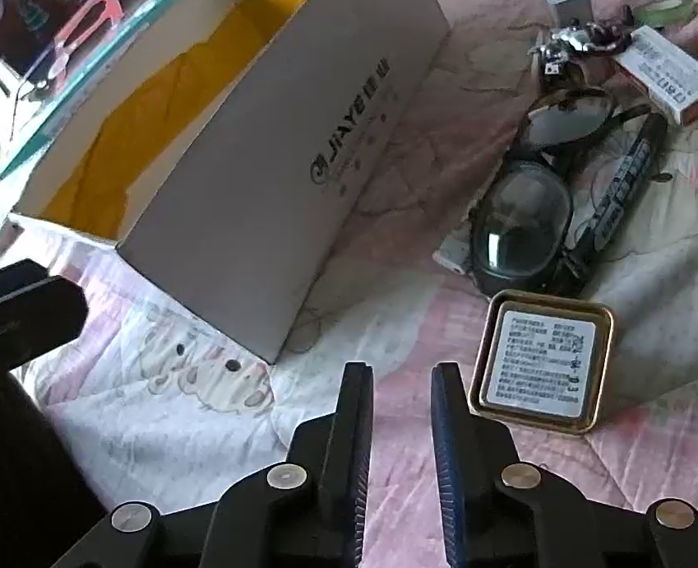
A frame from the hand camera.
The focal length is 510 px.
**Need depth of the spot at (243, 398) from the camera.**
Around 11.6in

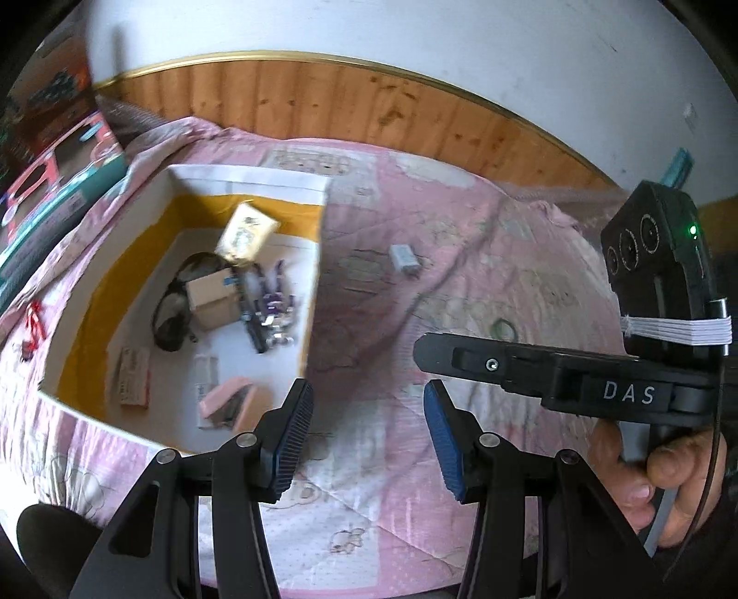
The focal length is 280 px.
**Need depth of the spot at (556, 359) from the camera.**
Around 3.2in

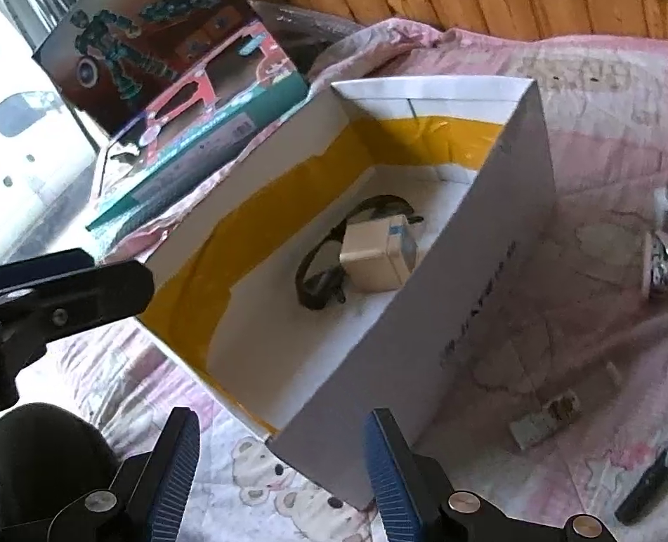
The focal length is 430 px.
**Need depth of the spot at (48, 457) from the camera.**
Around 11.2in

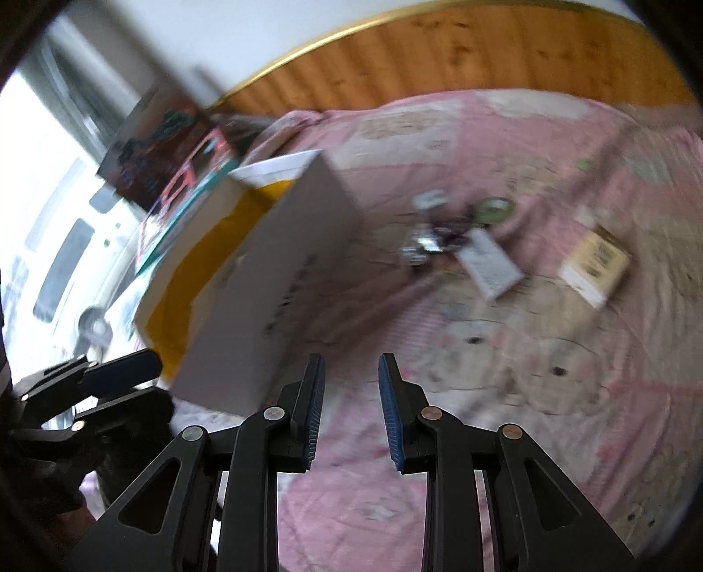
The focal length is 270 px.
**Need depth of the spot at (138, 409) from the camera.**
Around 3.4in

